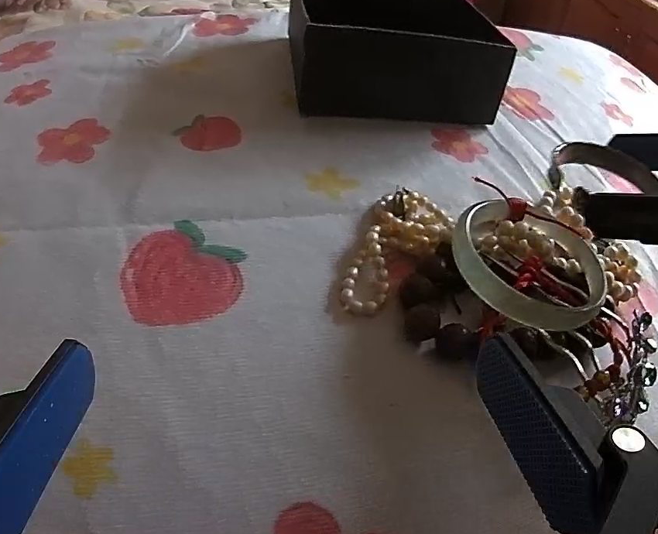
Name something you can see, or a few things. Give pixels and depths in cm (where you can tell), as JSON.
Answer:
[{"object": "open black box", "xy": [396, 52], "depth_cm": 23.8}, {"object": "pale green jade bangle", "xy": [526, 270]}]

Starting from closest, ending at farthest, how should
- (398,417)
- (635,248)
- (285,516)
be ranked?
(285,516), (398,417), (635,248)

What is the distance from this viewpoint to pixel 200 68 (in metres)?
0.29

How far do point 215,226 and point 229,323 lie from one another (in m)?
0.05

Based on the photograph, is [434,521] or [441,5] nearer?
[434,521]

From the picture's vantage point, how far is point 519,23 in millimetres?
1687

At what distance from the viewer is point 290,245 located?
0.20 metres

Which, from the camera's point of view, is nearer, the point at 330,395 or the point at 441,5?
the point at 330,395

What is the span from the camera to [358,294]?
0.18 metres

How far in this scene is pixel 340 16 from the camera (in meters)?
0.33

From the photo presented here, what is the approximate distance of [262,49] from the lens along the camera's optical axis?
1.058 ft

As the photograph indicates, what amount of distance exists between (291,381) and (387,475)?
4.5cm

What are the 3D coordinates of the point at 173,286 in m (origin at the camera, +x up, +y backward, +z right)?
(-0.008, -0.177, -0.060)

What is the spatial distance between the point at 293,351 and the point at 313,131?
13.9 cm

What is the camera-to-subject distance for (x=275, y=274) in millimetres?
188

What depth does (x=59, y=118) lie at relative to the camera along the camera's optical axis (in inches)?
9.52

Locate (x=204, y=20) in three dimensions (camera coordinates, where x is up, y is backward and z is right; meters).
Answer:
(0.208, -0.355, -0.104)

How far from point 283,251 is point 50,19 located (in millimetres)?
1098
